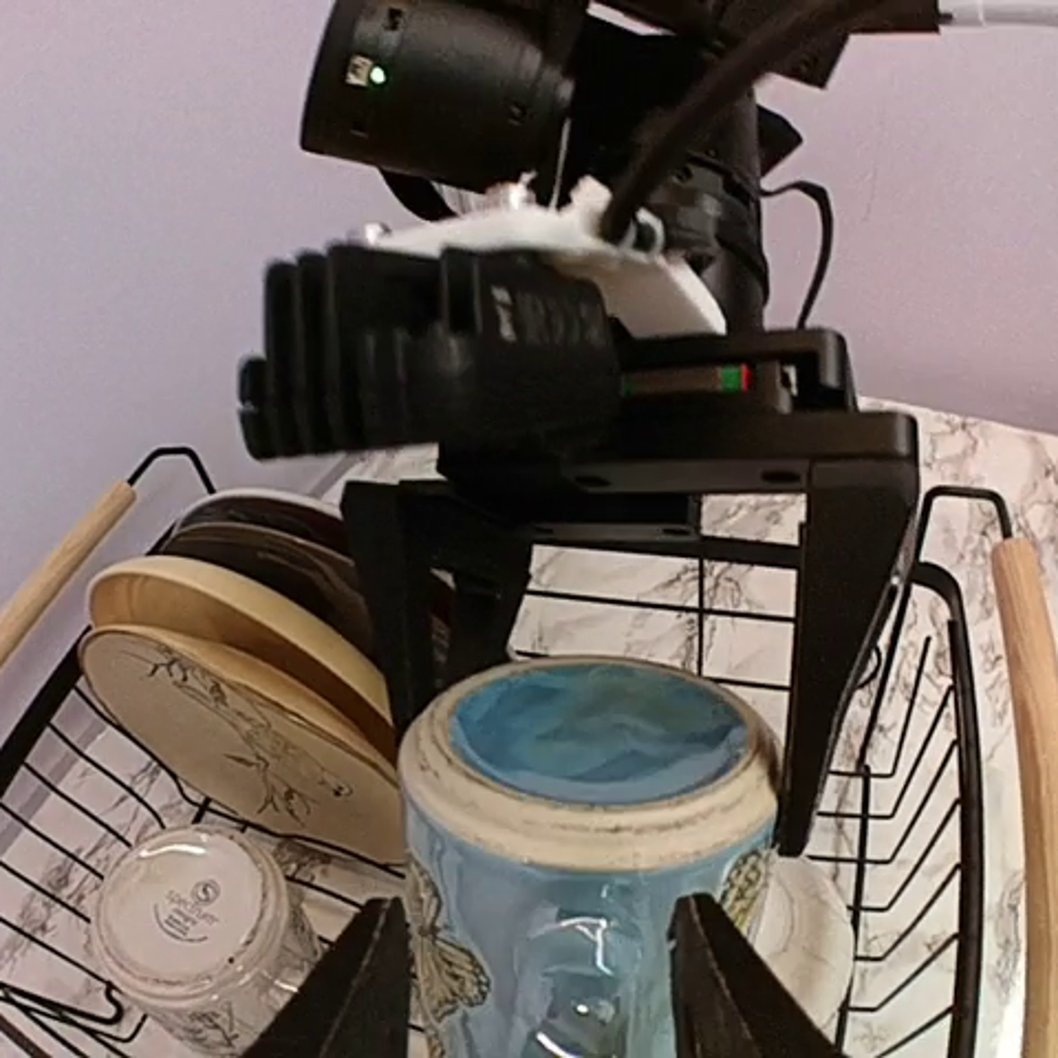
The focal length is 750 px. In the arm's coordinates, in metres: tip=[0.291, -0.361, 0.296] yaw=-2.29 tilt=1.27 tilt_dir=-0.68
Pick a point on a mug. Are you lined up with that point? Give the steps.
Mug: pixel (585, 792)
Where the gripper would land, going straight down: (570, 987)
Offset right in the image ≈ 0.006 m
Offset up in the image ≈ 0.033 m
Image right, in the arm's axes = (cos(yaw), sin(yaw)) = (cos(-2.29), sin(-2.29)) = (-0.659, -0.752)
Image up, in the arm's axes = (-sin(yaw), cos(yaw)) = (0.752, -0.659)
Move = offset right × image right + offset up × image up = 0.006 × (-0.659, -0.752) + 0.033 × (0.752, -0.659) = (0.021, -0.026) m
New position = tip + move = (0.291, -0.361) + (0.021, -0.026) = (0.312, -0.387) m
Length of the move = √(0.021² + (-0.026)²) = 0.033 m
Lined up (within 0.02 m)? 0.033 ≥ 0.02, so no
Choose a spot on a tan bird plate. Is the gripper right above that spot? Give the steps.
Tan bird plate: pixel (225, 721)
Where the gripper would land, going straight down: (570, 987)
Offset right in the image ≈ -0.186 m
Offset up in the image ≈ 0.168 m
Image right, in the arm's axes = (cos(yaw), sin(yaw)) = (cos(-2.29), sin(-2.29)) = (-0.659, -0.752)
Image up, in the arm's axes = (-sin(yaw), cos(yaw)) = (0.752, -0.659)
Move = offset right × image right + offset up × image up = -0.186 × (-0.659, -0.752) + 0.168 × (0.752, -0.659) = (0.249, 0.029) m
New position = tip + move = (0.291, -0.361) + (0.249, 0.029) = (0.540, -0.332) m
Length of the move = √(0.249² + 0.029²) = 0.251 m
Lined up (within 0.02 m)? 0.251 ≥ 0.02, so no
